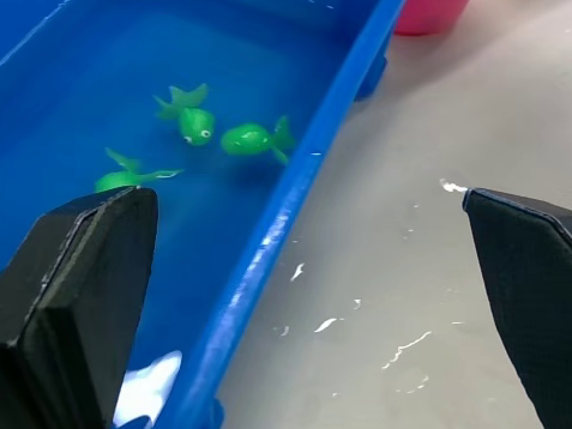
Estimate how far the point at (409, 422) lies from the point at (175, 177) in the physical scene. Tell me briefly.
Just about 149 millimetres.

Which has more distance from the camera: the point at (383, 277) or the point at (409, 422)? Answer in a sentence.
It's the point at (383, 277).

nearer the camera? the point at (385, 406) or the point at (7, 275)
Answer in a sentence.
The nearer one is the point at (7, 275).

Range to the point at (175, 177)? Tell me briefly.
Depth: 220 millimetres.

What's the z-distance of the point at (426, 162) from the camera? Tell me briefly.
Roughly 272 millimetres.

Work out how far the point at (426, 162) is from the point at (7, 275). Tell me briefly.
245 millimetres

